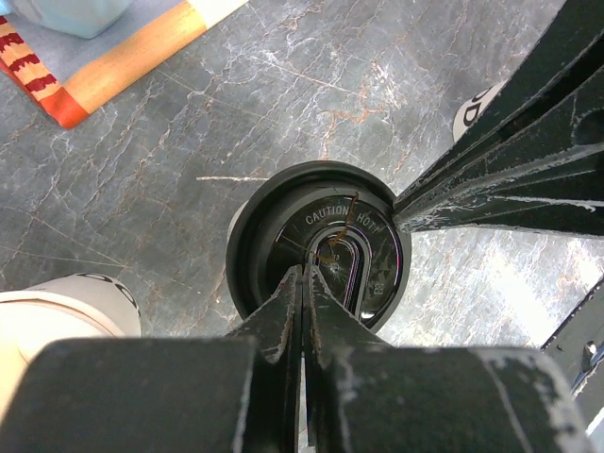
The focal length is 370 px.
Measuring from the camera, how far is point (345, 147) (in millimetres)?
288

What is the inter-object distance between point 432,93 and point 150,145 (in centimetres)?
22.7

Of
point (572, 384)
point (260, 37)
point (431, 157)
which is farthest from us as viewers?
point (572, 384)

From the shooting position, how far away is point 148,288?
0.25 metres

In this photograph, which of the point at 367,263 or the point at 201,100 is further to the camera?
the point at 201,100

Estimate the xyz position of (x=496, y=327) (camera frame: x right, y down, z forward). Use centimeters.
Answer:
(18.1, 9.5, 35.2)

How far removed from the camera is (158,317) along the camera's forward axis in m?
0.25

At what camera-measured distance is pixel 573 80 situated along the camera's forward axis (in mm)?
95

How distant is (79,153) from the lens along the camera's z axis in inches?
9.04

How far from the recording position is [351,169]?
0.16 meters

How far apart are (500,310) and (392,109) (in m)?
0.22

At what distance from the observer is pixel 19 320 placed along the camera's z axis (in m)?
0.12

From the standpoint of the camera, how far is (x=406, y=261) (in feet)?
0.55

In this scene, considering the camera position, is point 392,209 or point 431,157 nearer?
point 392,209

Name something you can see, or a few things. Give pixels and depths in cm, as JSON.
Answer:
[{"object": "lid", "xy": [274, 221], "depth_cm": 15.0}]

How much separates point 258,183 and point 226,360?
0.787 ft

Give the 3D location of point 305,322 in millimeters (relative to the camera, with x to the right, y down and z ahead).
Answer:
(-1, 24, 92)

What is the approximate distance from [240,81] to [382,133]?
11.7 centimetres
